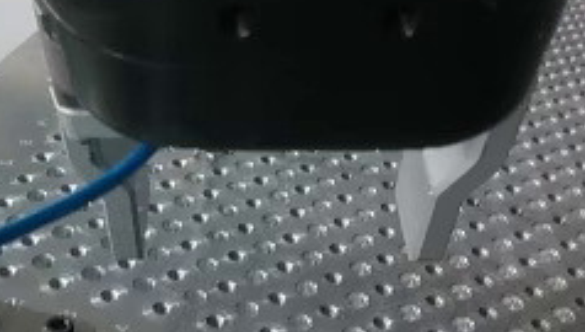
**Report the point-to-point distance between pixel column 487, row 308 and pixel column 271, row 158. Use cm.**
12.7

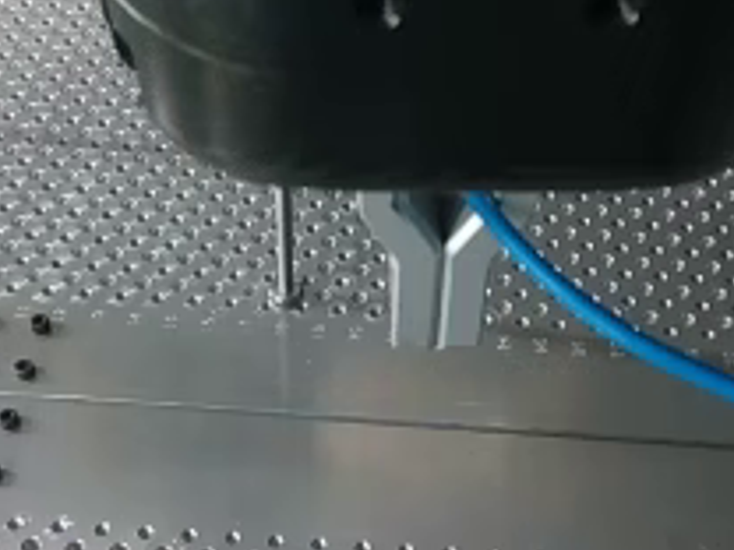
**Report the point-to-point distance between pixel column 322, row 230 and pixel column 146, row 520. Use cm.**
20.3

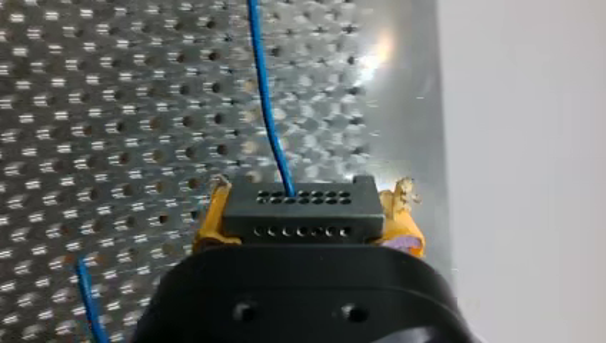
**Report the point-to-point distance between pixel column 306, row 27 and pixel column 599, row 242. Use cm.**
26.0

